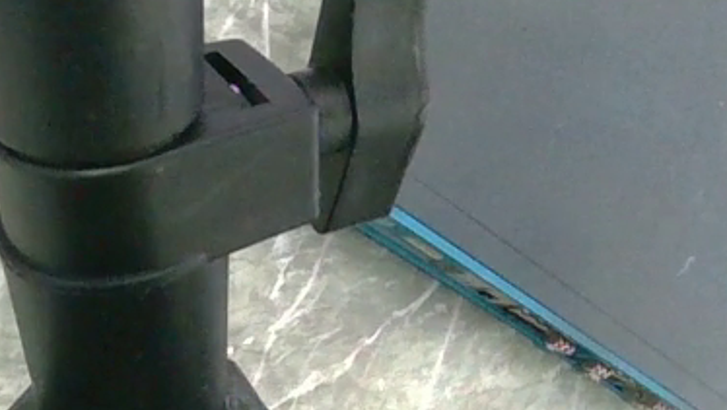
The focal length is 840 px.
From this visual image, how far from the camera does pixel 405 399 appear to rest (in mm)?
432

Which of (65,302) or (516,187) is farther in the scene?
(516,187)

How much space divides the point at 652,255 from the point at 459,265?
0.152m

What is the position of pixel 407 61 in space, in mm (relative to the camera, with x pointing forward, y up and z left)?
(96, 16, -4)

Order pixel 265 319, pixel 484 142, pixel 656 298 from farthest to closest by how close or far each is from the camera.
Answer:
pixel 656 298, pixel 484 142, pixel 265 319

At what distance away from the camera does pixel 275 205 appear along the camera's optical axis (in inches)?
3.52

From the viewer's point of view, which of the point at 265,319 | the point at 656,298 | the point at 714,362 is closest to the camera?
the point at 265,319

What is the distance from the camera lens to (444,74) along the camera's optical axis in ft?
1.253

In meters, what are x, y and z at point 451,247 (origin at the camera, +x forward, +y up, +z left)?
(0.388, -0.020, -0.037)

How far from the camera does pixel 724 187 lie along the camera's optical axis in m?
0.547

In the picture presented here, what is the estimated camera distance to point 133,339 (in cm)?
8.7

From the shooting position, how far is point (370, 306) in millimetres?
415

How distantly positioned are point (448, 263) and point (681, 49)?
0.663ft

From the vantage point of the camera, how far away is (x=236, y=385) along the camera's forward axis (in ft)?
0.395

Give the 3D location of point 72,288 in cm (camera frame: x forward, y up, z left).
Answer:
(8.2, -0.8, 3.0)

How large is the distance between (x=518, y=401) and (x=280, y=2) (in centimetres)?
26.2

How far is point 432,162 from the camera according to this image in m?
0.377

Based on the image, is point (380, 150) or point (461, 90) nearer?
point (380, 150)

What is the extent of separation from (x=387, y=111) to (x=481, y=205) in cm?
30.5

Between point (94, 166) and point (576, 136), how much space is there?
395 millimetres

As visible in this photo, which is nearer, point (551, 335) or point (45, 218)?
point (45, 218)

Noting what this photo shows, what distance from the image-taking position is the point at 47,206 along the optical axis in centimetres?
7.7
